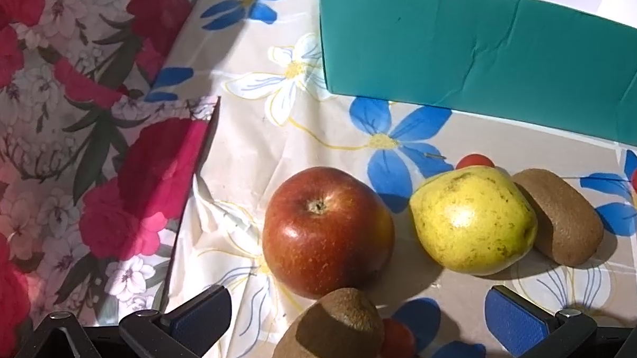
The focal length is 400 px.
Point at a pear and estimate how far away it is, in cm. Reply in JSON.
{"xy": [475, 222], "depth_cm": 18.8}
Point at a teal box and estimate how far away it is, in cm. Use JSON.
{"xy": [460, 7], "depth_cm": 22.1}
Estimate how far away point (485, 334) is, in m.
0.208
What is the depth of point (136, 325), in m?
0.085
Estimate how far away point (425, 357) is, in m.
0.202
